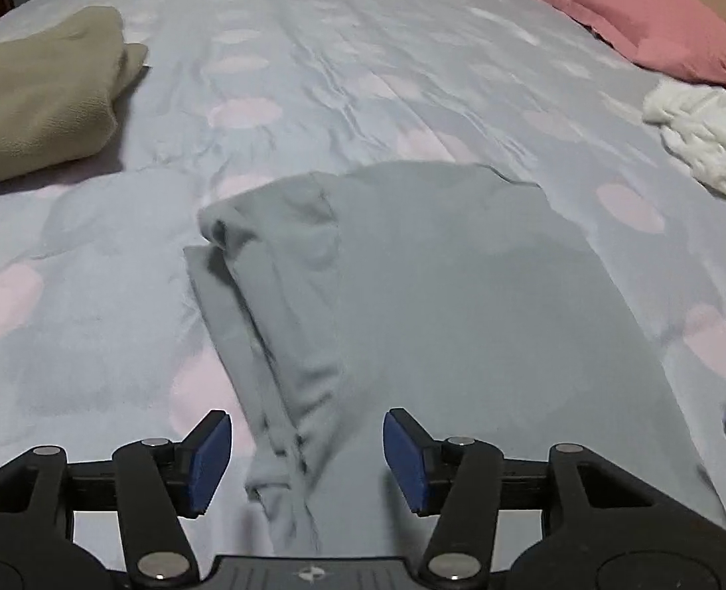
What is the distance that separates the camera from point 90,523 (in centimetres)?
18.2

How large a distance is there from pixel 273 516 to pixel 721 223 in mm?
484

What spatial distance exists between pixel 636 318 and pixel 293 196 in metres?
0.24

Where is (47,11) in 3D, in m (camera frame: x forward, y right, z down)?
(0.934, -0.790, -0.745)

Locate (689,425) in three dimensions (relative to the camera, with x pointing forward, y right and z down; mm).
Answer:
(240, 194, 74)

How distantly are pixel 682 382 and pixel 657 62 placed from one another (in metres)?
0.81

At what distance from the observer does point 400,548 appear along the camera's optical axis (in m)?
0.18

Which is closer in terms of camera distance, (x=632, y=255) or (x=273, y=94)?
(x=632, y=255)

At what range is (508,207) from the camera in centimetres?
32.7

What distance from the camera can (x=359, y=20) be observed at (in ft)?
2.40

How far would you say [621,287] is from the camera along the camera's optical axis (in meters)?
0.32

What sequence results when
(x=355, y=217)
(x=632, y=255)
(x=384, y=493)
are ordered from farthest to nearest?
(x=632, y=255), (x=355, y=217), (x=384, y=493)

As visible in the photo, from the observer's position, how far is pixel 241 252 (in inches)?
10.08

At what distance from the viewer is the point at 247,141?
1.339ft

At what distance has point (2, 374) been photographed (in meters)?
0.23

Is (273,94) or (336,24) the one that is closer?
(273,94)

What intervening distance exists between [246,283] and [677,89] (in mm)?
743

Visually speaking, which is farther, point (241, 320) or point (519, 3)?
point (519, 3)

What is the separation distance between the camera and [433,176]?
330 mm

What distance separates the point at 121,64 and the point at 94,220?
0.23 metres

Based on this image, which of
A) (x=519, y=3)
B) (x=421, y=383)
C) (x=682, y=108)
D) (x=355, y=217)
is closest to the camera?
(x=421, y=383)

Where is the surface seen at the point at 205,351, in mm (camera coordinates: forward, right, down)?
(256, -84, 30)

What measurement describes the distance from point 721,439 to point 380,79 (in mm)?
487
